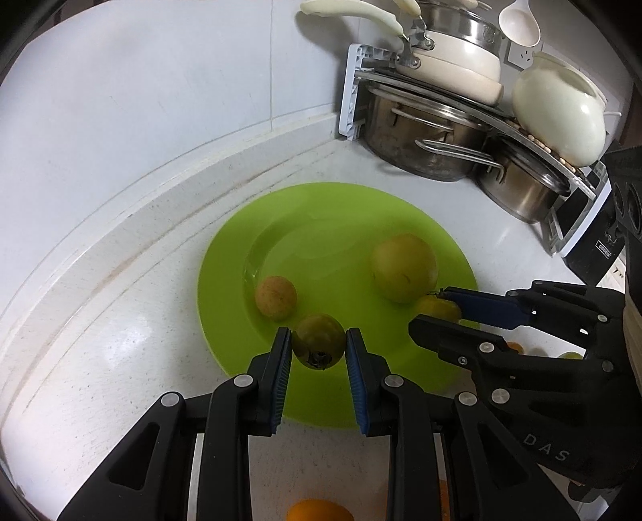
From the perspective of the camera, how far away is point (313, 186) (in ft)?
0.785

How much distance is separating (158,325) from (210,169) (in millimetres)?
163

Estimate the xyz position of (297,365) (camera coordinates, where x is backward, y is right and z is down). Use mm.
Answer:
(-143, -13, 58)

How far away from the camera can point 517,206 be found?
0.911ft

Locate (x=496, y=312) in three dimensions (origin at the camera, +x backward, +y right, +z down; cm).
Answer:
(-11.1, 10.1, 2.3)

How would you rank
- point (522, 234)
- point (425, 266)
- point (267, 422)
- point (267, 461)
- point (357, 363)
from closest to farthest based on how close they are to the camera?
point (267, 422) < point (357, 363) < point (267, 461) < point (425, 266) < point (522, 234)

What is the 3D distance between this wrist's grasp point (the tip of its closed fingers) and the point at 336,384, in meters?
0.035

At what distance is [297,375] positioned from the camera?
138mm

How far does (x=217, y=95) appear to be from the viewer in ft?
0.611

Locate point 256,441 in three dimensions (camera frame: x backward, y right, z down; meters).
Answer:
(-0.121, -0.038, 0.103)

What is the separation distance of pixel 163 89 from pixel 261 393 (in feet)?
0.786

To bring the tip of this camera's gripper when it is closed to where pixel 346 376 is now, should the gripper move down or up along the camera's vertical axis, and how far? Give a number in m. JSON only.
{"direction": "down", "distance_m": 0.030}

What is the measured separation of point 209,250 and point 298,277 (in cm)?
7.4

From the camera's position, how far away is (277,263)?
197 mm

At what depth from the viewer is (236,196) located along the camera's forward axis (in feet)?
0.849

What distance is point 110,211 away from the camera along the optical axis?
0.160 metres

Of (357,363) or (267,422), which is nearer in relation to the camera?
(267,422)

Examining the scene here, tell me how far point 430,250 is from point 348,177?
0.573ft

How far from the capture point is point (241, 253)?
18.9 cm

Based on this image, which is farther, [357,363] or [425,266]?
[425,266]

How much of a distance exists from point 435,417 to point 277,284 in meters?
0.120

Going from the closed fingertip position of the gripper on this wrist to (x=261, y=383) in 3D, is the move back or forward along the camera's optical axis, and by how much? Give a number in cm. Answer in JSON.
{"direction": "back", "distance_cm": 5.2}

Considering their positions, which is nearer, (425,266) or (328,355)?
(328,355)

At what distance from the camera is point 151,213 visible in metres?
0.192

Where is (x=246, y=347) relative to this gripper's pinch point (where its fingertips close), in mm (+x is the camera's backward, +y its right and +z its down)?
(-13, -45, 12)

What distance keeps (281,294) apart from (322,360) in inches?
2.30

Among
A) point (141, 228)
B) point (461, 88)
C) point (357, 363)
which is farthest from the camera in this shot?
point (461, 88)
